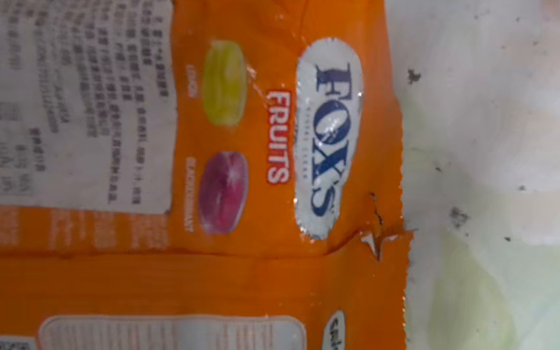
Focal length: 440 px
Q: What is the depth value of point <342, 340>?
A: 11.7 cm
Q: Depth reading at point <141, 243>?
A: 11.3 cm
Q: What is the Euclidean distance between point <278, 248> and point <556, 273>?
A: 8.3 cm
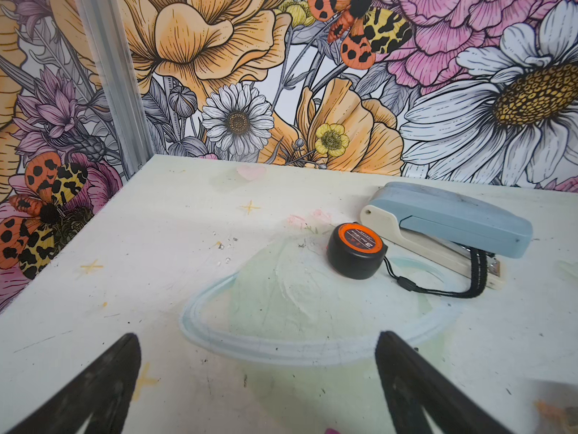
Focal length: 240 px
Q: What is the depth value of point <82, 345>?
A: 18.7 cm
Q: Depth reading at point <31, 204>?
A: 25.6 cm
Q: What is the Euclidean distance between point <332, 277> and point <82, 345>?
A: 23.5 cm
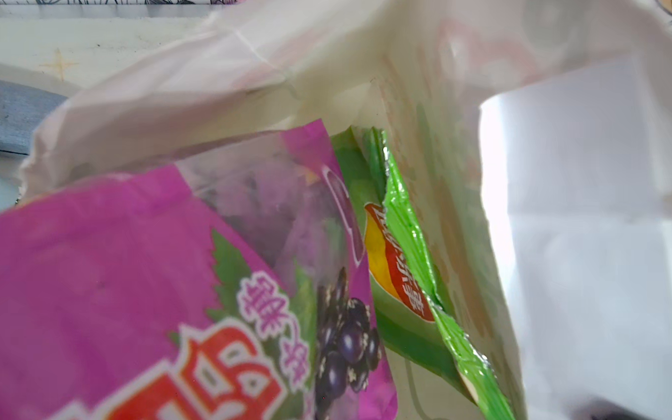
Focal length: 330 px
Q: What is the depth value of point <634, 264>?
A: 9.3 cm
Q: Depth reading at point <558, 358>?
A: 10.9 cm
Q: What is the Euclidean distance between point <657, 336> and point <633, 402>?
A: 1.9 cm
